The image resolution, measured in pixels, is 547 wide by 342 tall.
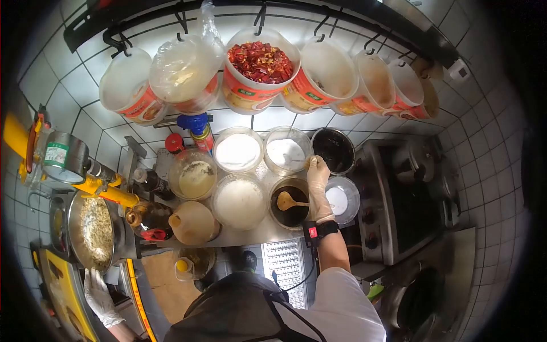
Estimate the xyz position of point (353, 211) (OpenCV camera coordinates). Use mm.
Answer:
(336, 173, 620)

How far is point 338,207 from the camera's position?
653 mm

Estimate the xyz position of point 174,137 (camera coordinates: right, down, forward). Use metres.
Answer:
(-0.317, -0.100, 0.521)

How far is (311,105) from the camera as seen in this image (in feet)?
1.05

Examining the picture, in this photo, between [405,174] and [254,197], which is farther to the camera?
[405,174]

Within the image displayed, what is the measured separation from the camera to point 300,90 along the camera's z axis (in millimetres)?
291

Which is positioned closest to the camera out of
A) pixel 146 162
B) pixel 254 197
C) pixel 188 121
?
pixel 188 121

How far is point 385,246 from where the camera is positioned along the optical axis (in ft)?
2.23

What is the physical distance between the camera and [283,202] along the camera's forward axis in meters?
0.63

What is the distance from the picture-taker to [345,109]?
0.37m

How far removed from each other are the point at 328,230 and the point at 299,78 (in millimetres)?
358

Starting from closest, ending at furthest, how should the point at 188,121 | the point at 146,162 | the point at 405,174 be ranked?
the point at 188,121
the point at 405,174
the point at 146,162

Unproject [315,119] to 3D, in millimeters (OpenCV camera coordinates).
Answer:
(179, -185, 631)

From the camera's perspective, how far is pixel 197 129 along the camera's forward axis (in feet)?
1.56

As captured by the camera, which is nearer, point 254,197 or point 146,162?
point 254,197

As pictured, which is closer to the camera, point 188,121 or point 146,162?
point 188,121

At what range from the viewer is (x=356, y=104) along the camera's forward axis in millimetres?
323

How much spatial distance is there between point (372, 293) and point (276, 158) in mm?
746

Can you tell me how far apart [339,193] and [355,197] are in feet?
0.23

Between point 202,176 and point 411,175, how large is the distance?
0.92 meters

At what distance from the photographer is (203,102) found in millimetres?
287

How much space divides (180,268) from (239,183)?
607mm

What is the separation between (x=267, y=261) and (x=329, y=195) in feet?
2.88
